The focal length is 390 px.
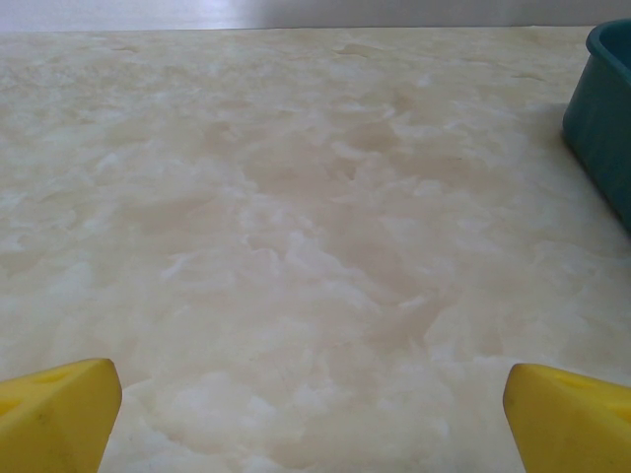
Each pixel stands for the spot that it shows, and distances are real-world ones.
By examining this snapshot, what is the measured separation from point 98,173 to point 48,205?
0.034 m

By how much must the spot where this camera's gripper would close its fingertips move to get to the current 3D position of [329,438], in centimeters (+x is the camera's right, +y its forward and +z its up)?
(0.7, 5.0, -4.0)

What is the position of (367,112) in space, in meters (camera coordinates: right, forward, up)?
(0.044, 0.294, 0.096)

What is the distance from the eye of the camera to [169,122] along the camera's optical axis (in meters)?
0.281

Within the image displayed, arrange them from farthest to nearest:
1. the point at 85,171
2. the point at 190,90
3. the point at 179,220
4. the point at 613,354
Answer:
the point at 190,90, the point at 85,171, the point at 179,220, the point at 613,354

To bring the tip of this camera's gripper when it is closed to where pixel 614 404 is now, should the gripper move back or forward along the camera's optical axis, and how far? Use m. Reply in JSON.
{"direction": "back", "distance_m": 0.023}

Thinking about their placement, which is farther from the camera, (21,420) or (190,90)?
(190,90)

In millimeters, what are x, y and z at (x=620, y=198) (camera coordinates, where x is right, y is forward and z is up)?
(174, 214, 23)

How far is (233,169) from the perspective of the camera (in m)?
0.246

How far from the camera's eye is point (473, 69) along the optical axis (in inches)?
13.60

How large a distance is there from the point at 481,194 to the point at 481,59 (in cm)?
19.7

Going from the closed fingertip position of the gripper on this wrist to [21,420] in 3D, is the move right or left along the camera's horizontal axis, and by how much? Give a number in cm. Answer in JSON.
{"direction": "left", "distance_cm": 4.9}

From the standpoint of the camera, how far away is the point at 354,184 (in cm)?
23.9

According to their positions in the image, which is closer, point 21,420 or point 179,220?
point 21,420

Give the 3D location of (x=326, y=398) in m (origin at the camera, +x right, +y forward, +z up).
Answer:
(0.007, 0.153, -0.063)

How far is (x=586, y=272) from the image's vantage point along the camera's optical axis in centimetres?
19.7

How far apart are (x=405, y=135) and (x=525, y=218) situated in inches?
3.88

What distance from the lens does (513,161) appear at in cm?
25.8

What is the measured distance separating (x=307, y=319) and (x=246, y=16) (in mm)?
342

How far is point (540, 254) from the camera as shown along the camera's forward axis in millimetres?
205

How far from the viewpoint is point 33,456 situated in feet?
0.220

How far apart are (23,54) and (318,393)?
403mm

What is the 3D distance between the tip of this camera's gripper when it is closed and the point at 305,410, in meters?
0.065

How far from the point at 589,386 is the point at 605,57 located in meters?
0.221

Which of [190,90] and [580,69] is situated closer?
[190,90]

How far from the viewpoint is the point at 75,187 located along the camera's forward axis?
0.233 meters

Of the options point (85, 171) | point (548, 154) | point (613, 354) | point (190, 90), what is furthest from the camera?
point (190, 90)
